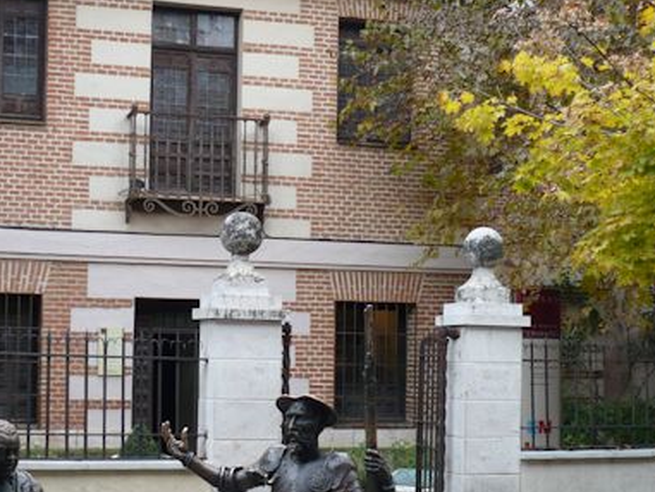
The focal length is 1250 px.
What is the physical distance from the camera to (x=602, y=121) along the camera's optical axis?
7.76 meters

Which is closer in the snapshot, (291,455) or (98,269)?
(291,455)

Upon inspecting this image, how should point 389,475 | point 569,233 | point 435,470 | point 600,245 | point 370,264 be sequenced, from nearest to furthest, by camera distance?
point 389,475, point 600,245, point 435,470, point 569,233, point 370,264

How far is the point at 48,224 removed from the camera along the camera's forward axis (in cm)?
1530

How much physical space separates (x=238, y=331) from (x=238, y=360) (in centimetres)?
24

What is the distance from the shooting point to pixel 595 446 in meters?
12.0

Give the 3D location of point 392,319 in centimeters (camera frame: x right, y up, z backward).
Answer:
(89, -100, -1711)

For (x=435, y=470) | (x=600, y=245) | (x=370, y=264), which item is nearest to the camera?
(x=600, y=245)

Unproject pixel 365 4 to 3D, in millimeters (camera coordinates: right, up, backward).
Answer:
(493, 3212, -16955)

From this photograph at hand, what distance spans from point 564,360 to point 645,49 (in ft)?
10.9

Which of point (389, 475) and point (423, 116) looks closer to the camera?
point (389, 475)

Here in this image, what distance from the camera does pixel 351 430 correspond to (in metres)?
16.4

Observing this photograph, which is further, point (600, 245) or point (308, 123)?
point (308, 123)

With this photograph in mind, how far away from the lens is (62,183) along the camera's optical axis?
50.6ft

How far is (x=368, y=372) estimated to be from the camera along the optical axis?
261 inches

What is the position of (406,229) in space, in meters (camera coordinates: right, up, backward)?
(1.06, 0.22, -17.01)

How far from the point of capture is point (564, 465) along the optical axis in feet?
37.6

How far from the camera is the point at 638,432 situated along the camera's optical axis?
12.2 metres

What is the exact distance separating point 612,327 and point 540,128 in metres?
8.58

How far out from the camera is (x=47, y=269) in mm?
15240

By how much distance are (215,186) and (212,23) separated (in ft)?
7.26

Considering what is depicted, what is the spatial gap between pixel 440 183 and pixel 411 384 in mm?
2720

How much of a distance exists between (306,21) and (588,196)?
925 cm
